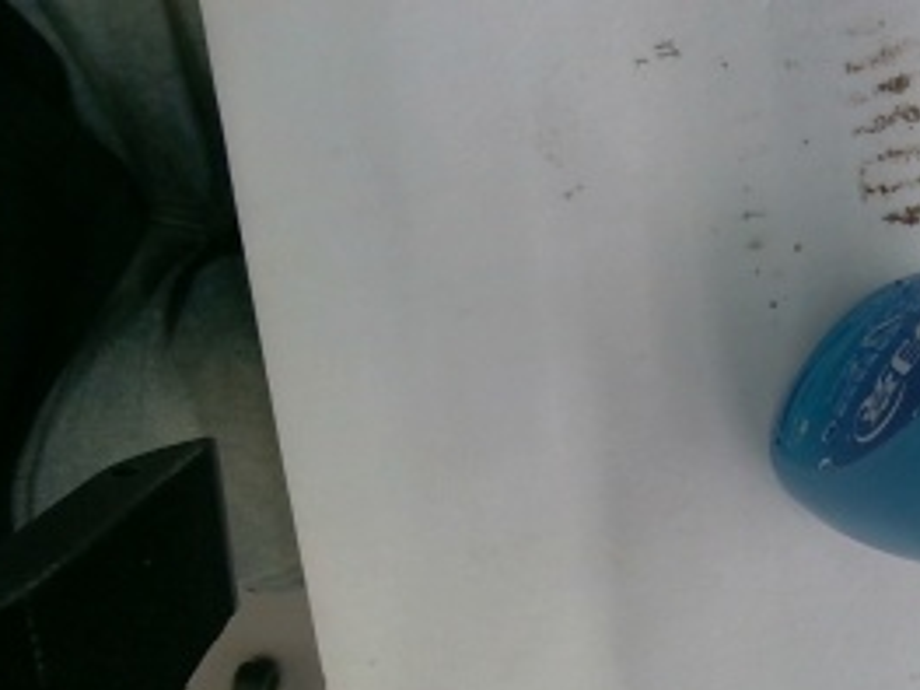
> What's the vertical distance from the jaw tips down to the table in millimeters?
approximately 169 millimetres
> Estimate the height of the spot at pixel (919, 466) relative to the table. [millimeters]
approximately 97 millimetres
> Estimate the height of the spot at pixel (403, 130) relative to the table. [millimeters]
approximately 0 millimetres
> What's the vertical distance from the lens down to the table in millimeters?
approximately 281 millimetres
